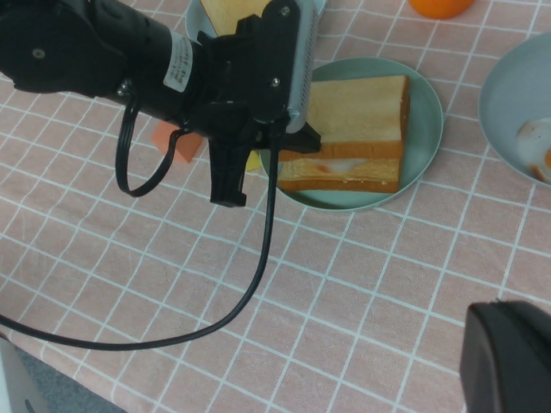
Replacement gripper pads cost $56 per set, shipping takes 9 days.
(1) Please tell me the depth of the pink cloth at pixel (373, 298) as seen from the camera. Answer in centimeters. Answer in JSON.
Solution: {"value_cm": 44.8}
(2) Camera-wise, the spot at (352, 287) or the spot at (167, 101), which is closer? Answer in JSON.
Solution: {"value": "spot at (167, 101)"}
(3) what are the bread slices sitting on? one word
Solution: Plate
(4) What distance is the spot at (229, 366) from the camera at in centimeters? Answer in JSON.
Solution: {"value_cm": 45.9}
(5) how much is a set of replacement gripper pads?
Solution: $56 per set
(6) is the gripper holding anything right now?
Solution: No, I can't see anything held in the gripper.
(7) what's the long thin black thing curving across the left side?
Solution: It's a black cable running from the robot arm.
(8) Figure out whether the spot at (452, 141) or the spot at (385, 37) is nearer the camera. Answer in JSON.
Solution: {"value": "spot at (452, 141)"}
